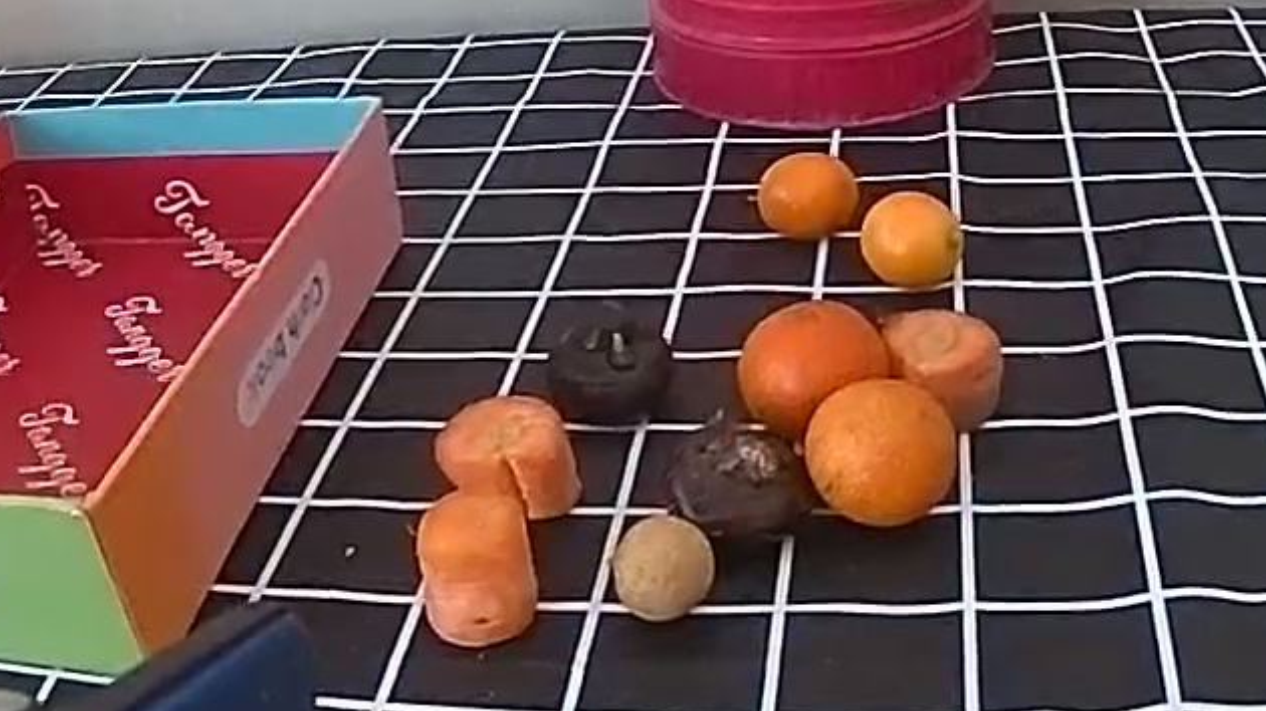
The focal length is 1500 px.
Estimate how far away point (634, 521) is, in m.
0.39
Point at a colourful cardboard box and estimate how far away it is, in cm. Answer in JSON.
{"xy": [13, 430], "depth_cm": 42.8}
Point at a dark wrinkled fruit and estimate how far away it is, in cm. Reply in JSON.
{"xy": [603, 366], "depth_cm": 42.4}
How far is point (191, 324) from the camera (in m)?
0.49
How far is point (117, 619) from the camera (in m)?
0.32
